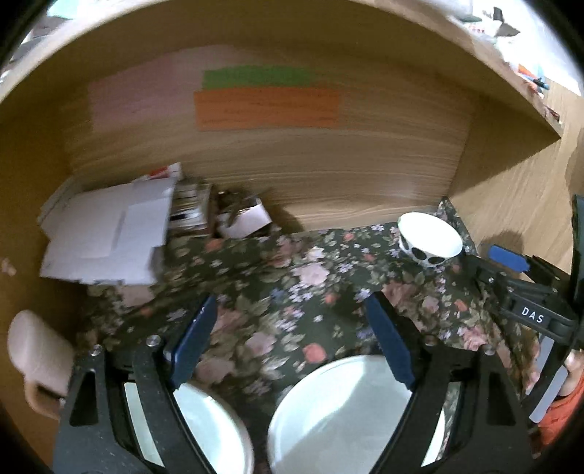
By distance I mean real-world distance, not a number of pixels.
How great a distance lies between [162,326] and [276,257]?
0.665ft

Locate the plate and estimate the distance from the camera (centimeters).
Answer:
[339,416], 18.4 centimeters

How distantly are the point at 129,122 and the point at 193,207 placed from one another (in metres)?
0.178

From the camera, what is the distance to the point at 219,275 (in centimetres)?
29.5

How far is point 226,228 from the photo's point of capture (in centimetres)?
31.0

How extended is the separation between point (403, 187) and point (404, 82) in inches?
8.57

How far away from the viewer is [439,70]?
0.247 meters

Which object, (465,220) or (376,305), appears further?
(465,220)

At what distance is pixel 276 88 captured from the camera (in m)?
0.261

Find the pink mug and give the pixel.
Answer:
(37, 359)

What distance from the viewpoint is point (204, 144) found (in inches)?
11.57

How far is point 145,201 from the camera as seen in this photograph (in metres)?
0.229

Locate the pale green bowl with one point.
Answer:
(210, 430)

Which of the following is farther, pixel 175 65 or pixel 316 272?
pixel 316 272

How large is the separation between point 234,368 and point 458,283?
41.3 centimetres

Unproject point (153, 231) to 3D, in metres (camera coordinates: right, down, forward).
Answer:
(-0.148, -0.003, 0.206)

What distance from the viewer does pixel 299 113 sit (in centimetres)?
29.2

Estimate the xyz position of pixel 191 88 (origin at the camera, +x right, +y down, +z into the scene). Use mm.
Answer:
(-137, -199, 234)

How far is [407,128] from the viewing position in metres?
0.329

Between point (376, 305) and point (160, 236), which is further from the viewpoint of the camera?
point (160, 236)
